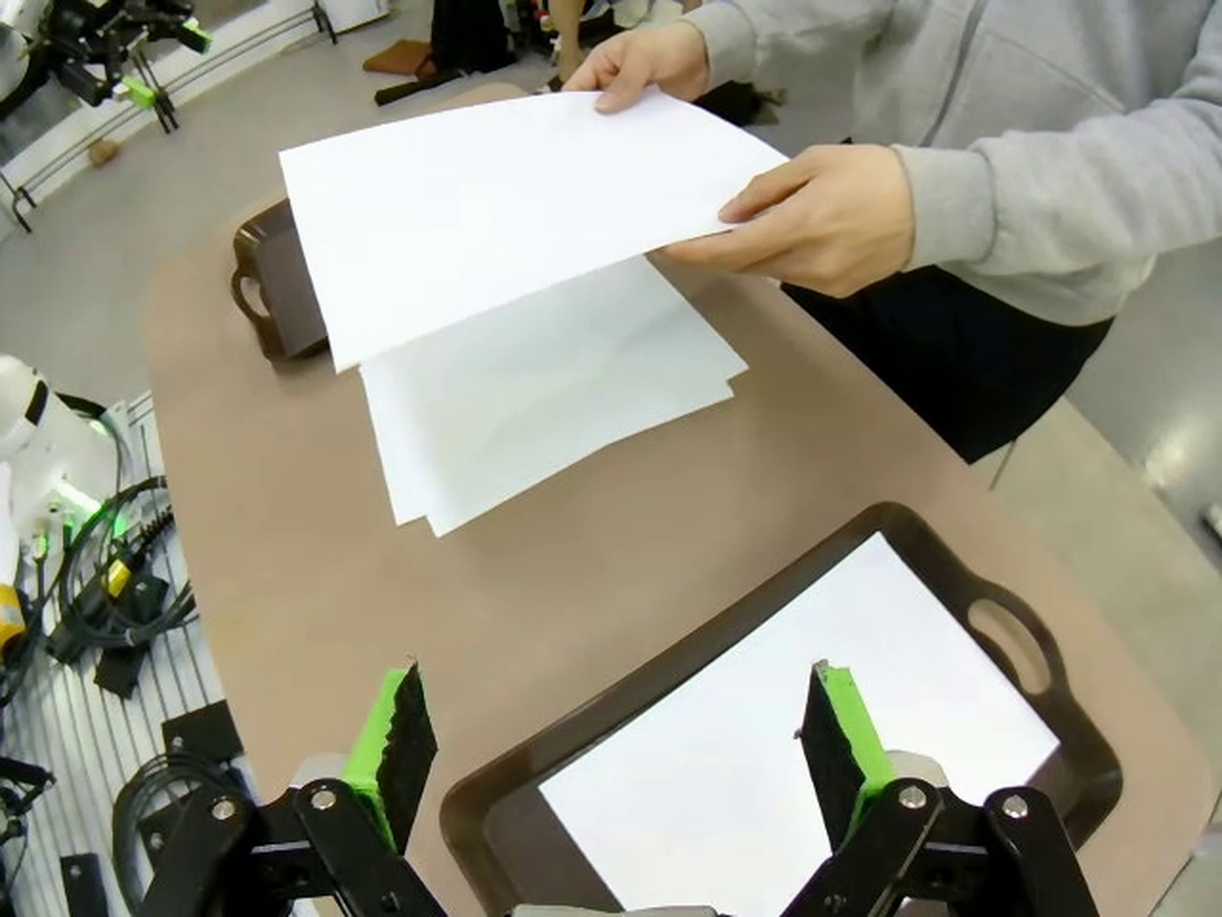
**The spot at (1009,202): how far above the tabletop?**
Approx. 239 millimetres.

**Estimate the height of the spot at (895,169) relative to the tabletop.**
Approx. 248 millimetres.

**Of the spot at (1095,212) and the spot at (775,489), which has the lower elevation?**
The spot at (775,489).

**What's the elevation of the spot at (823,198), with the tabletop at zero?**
Approx. 242 millimetres.

